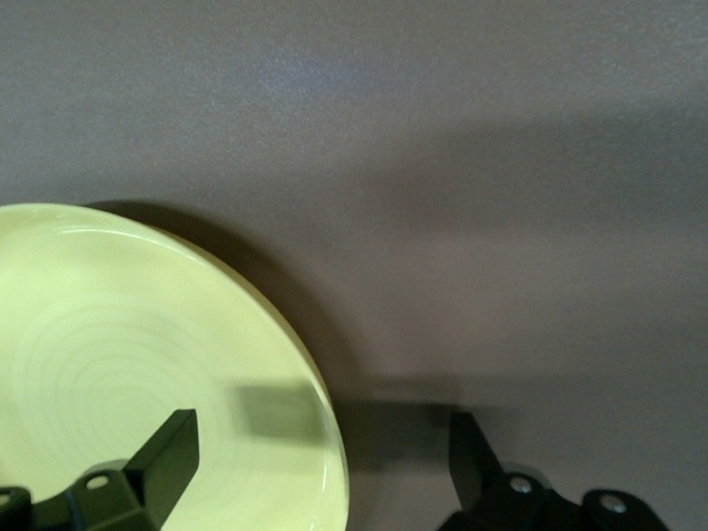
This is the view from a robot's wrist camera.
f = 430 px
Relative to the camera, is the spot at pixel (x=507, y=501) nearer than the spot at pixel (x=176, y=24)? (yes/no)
yes
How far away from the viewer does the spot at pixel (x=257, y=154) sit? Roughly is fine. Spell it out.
thirteen centimetres
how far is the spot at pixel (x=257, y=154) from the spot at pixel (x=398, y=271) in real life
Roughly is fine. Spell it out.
six centimetres
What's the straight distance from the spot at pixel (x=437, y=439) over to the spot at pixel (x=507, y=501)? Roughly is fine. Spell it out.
five centimetres
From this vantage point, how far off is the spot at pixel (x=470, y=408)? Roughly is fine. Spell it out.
fourteen centimetres
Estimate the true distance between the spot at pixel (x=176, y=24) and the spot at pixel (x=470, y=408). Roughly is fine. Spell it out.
fifteen centimetres
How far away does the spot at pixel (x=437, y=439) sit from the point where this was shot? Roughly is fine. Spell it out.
fifteen centimetres
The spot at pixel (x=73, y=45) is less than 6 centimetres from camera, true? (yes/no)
no
